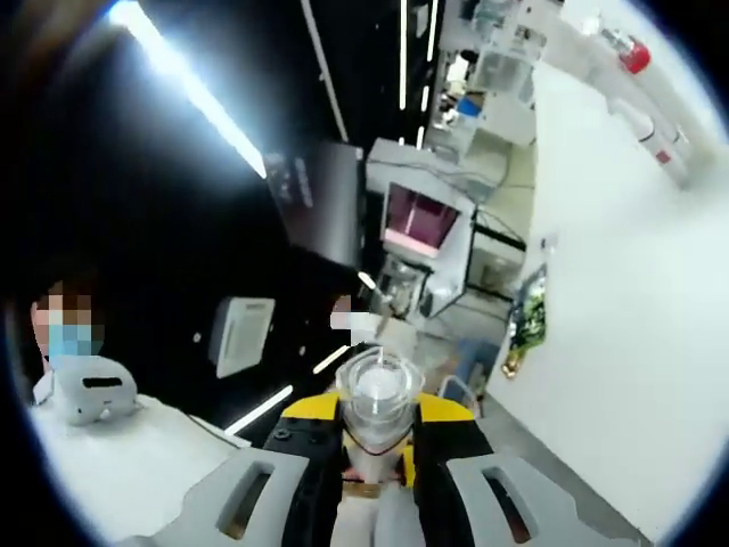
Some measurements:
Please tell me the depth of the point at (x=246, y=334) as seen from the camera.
~2.47 m

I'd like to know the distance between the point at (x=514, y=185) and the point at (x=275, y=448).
~3.25 m

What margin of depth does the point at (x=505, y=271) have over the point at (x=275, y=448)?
~1.89 m

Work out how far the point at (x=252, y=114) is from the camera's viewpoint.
~1.62 m

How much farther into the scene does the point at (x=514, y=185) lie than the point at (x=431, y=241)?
~1.68 m

